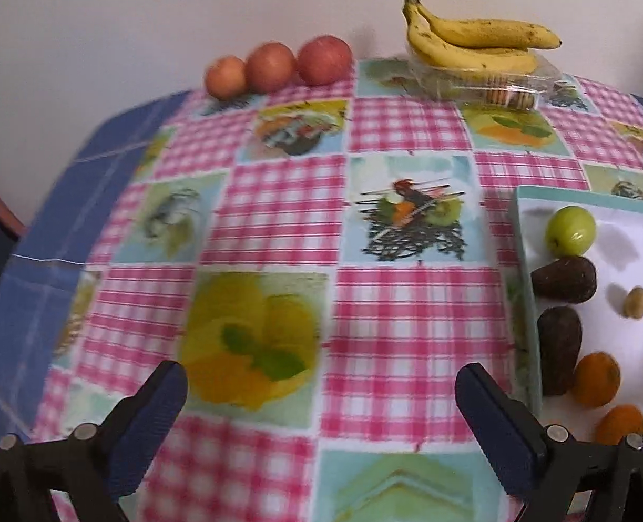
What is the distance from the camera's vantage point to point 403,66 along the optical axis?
1.340 feet

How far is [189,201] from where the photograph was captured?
1.061 feet

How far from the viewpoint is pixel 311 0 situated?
37.1 centimetres

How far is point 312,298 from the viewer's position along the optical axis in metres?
0.236

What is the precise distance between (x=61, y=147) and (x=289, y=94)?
72.5 cm

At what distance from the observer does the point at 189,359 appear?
226 millimetres

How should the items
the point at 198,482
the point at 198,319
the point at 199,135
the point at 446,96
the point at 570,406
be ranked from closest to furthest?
the point at 570,406 → the point at 198,482 → the point at 198,319 → the point at 446,96 → the point at 199,135

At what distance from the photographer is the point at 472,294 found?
0.213m

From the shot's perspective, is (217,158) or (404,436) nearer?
(404,436)

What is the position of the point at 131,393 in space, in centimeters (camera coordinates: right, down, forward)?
(-15.7, 10.8, 21.6)

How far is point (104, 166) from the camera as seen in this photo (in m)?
0.432

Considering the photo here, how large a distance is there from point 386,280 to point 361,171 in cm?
11.6

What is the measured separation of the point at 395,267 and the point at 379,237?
0.100 ft

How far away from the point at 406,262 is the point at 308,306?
0.261 feet

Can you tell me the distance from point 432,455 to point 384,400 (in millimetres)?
48

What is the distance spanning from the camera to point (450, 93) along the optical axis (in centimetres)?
31.9

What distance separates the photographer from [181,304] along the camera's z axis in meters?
0.254

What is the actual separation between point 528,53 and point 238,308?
0.437 meters

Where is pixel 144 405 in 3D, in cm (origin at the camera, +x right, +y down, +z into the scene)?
(-5.0, 4.0, 7.4)

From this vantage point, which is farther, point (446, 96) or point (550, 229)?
point (446, 96)

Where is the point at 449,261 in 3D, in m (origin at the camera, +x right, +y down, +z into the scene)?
(0.096, 0.000, 0.230)

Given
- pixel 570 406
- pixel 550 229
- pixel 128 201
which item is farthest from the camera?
pixel 128 201

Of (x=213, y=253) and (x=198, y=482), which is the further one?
(x=213, y=253)
